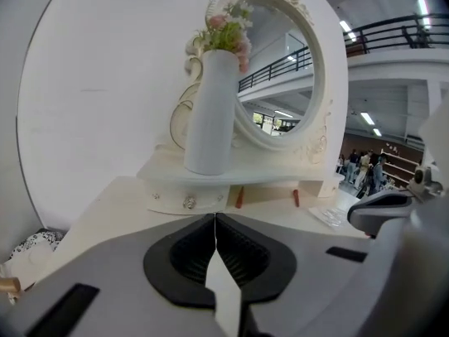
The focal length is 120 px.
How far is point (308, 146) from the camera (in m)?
0.446
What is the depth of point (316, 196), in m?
0.388
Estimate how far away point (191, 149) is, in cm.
22.9
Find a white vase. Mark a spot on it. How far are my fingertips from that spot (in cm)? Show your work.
Where the fingertips would meet: pixel (224, 213), depth: about 11.0 cm
White vase: pixel (211, 121), depth: about 21.5 cm
Ahead = object depth - fingertip depth = 21.5 - 11.0 = 10.5 cm
Right of the fingertips: about -1.6 cm
Down from the fingertips: about -11.6 cm
Total distance = sqrt(ahead^2 + right^2 + down^2) = sqrt(10.5^2 + (-1.6)^2 + (-11.6)^2) = 15.7 cm
